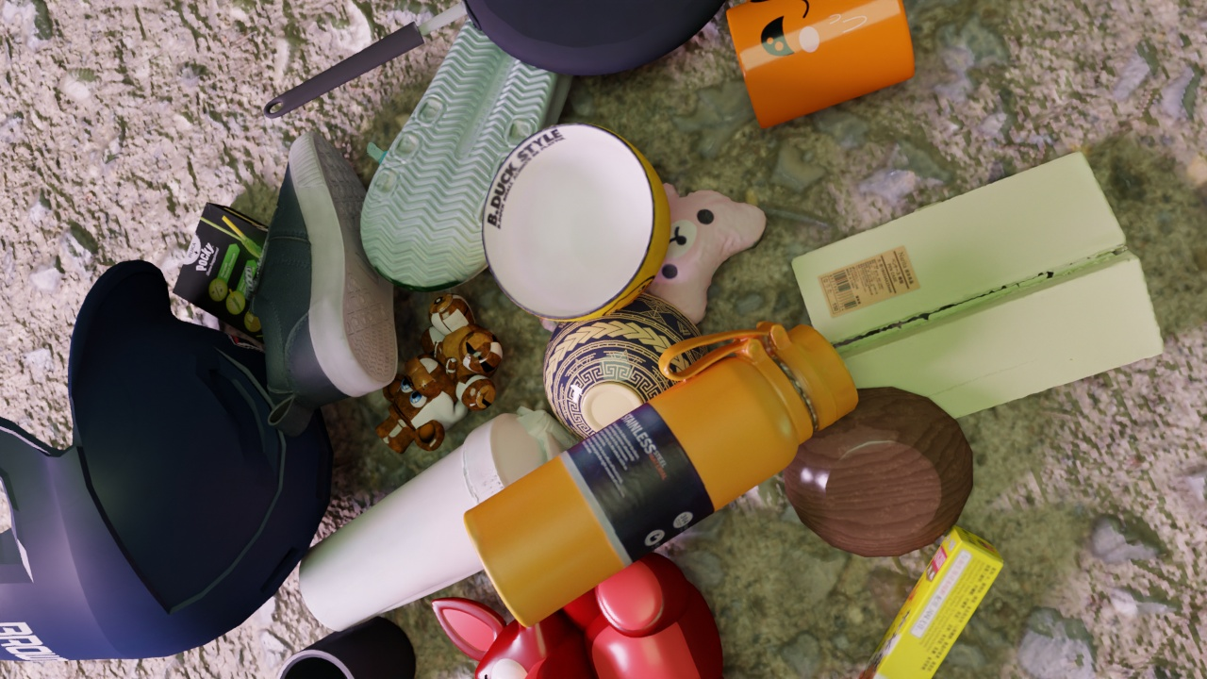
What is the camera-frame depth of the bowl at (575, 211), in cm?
53.7
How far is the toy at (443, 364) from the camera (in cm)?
62.6
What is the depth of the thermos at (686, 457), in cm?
50.2
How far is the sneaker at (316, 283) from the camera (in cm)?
60.5
